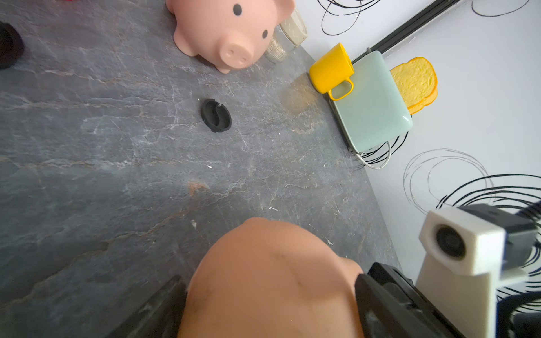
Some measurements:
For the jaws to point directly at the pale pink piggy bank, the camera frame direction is up.
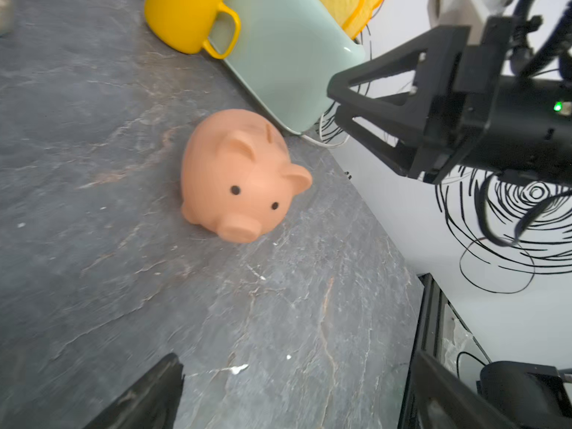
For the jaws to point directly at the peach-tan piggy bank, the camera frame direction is up.
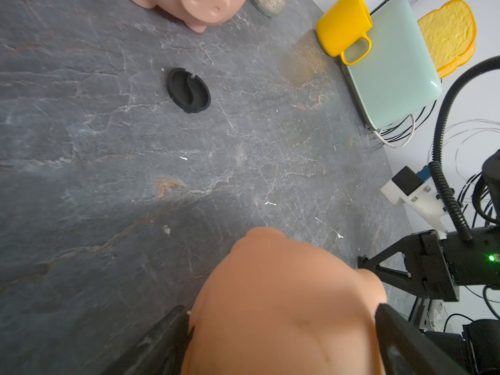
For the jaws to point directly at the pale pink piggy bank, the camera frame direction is up.
